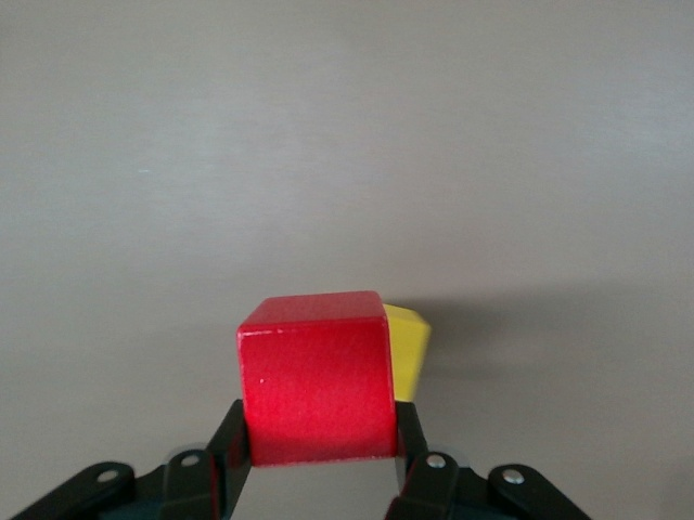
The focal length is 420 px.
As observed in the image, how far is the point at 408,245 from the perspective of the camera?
29.7 centimetres

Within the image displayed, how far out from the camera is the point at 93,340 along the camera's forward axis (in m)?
0.297

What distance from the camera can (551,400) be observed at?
1.023ft

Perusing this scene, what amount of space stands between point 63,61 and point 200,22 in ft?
0.312

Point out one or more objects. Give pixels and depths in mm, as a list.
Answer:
- yellow block [408, 353]: 256 mm
- red block [316, 377]: 131 mm

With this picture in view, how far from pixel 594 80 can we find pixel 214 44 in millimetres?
263

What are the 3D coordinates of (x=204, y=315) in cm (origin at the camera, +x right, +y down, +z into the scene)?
(-10.4, 3.6, 29.8)

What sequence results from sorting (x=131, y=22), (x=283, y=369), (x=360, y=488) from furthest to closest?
(x=360, y=488)
(x=131, y=22)
(x=283, y=369)

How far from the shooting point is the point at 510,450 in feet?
1.032

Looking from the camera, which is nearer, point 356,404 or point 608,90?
point 356,404

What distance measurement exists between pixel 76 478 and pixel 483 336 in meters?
0.260

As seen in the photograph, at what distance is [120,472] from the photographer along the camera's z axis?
10.7cm

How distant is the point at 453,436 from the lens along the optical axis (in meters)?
0.312

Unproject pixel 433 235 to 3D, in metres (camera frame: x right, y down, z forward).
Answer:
(0.058, -0.021, 0.297)

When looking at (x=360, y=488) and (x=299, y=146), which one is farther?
(x=360, y=488)

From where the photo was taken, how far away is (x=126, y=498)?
104 millimetres

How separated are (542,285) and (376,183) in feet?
0.462

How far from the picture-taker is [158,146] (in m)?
0.286
